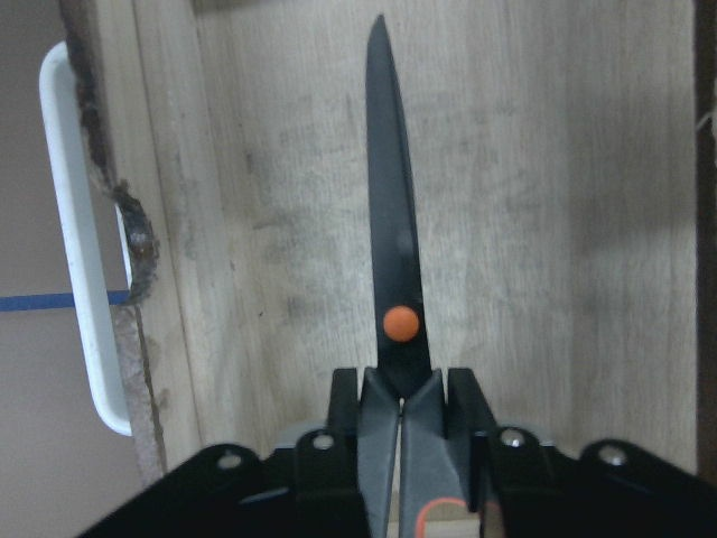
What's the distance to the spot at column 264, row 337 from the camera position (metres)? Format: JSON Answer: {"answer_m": 0.248}
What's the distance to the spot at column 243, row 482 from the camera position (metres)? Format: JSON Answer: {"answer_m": 0.102}
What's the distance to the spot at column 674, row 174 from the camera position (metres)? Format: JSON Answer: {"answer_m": 0.228}
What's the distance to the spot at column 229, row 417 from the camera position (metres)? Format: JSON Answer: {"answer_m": 0.215}
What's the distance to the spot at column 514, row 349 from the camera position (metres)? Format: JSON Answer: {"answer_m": 0.248}
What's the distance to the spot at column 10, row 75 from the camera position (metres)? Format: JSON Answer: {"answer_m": 0.337}
